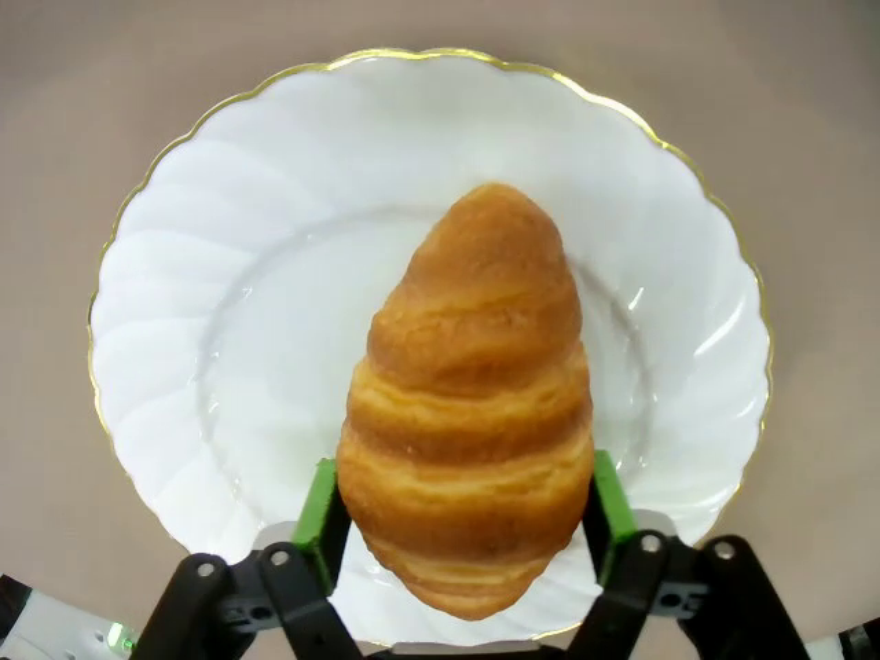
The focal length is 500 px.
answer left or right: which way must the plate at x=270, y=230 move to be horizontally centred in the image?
right
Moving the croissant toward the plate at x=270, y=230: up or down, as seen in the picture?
up
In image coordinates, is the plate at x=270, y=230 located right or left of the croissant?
left
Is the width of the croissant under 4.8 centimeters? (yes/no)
no
